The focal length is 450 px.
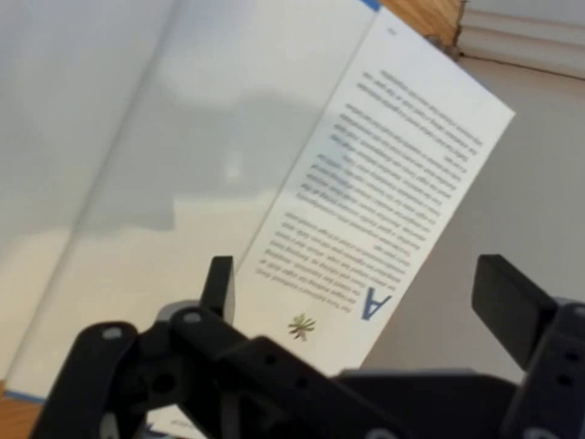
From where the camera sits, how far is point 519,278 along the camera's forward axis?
0.138m

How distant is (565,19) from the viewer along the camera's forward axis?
30.6 centimetres

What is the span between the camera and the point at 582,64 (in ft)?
1.013

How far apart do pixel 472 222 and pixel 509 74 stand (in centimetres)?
11.6

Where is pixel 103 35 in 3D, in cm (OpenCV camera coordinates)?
(-7.0, -6.9, 16.4)

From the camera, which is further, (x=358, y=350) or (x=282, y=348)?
(x=358, y=350)

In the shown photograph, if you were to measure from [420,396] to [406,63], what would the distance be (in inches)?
6.57

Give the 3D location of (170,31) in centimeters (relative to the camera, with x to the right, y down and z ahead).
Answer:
(-4.9, -7.6, 17.8)

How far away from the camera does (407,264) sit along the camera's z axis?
254 millimetres

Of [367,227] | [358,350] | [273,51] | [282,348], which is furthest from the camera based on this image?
[358,350]

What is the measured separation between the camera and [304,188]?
216mm

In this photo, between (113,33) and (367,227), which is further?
(367,227)

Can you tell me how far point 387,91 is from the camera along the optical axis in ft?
0.706

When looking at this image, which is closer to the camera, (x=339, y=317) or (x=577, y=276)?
(x=339, y=317)

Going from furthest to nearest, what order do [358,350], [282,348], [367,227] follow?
[358,350]
[367,227]
[282,348]

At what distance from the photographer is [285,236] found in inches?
8.61

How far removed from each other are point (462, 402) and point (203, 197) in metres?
0.141

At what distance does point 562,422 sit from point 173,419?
19.5 centimetres

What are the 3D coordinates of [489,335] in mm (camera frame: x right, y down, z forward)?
(148, 87, 344)

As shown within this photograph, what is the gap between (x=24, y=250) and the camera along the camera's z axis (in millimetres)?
179

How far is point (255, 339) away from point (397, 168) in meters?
0.155

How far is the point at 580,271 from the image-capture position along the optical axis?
0.311 m

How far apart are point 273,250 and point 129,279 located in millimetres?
69
